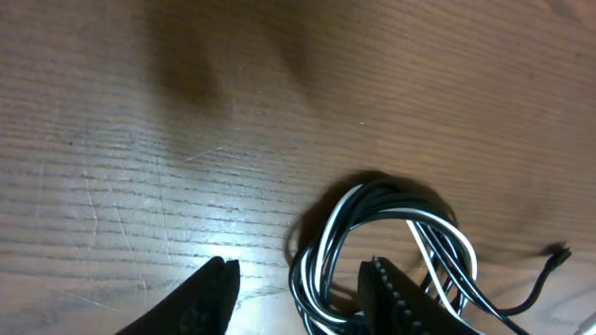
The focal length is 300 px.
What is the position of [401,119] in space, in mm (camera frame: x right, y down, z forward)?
(57, -27, 170)

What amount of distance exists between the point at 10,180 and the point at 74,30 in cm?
6.8

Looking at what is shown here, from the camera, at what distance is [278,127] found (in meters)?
0.151

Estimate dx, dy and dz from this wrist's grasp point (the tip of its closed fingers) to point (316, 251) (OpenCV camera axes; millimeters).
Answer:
(9, 11, 67)

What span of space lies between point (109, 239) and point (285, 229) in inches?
3.44

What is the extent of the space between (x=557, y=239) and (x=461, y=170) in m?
0.132

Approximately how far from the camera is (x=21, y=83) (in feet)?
0.383

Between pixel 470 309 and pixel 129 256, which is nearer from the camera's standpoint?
pixel 129 256

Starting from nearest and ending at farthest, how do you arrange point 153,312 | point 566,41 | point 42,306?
point 153,312
point 42,306
point 566,41

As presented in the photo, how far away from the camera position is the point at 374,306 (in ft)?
0.286

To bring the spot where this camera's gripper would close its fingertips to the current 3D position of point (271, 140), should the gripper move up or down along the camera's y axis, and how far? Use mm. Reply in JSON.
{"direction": "up", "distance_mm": 47}

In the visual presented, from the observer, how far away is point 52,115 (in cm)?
12.3

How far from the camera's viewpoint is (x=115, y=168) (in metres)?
0.135

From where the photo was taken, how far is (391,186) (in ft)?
0.574

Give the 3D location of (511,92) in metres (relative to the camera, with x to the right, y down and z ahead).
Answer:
(0.132, -0.047, 0.187)

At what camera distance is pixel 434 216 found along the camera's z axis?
0.174m

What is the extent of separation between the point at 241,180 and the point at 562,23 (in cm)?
21.3

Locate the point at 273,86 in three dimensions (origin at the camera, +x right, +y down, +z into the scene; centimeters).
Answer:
(-1.3, -3.9, 14.4)

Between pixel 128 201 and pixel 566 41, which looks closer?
pixel 128 201

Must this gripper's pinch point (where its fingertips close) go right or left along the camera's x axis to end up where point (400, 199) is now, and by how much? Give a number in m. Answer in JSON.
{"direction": "right", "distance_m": 0.057}

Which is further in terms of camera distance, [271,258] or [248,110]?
[271,258]

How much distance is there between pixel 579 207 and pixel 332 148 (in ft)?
0.738

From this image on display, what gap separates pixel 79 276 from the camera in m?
0.145

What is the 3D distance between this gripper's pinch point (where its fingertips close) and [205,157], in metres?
0.077

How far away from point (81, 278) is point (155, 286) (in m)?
0.034

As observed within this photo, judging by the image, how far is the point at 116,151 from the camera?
0.133m

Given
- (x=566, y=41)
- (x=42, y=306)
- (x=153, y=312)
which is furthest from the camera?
(x=566, y=41)
